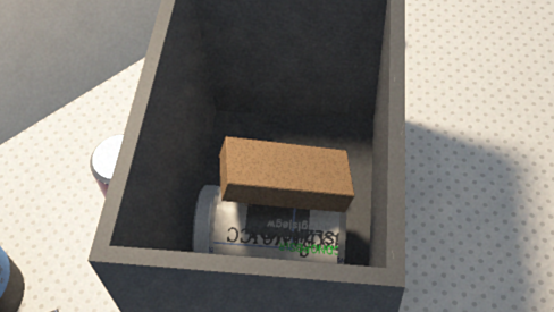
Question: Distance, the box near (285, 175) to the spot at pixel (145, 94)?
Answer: 13.7 centimeters

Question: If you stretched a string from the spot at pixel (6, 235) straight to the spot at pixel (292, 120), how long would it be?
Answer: 32.5 centimeters

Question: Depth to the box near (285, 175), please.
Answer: 57.2 centimeters

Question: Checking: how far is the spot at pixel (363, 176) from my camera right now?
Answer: 71.6 centimeters

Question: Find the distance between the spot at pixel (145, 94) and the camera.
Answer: 51.1 centimeters

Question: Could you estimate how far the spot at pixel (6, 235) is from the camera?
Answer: 70.0 centimeters

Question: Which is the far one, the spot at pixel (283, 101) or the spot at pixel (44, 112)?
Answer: the spot at pixel (44, 112)

